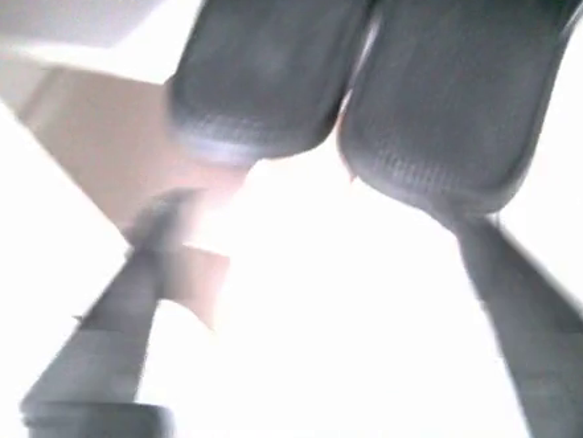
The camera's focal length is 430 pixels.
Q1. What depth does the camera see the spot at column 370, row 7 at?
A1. 204 millimeters

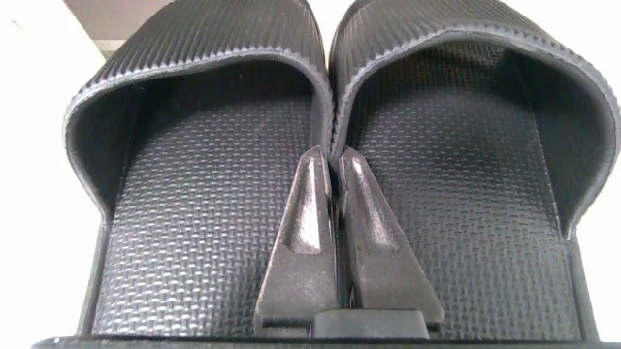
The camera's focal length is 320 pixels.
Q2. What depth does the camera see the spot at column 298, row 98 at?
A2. 106 millimeters

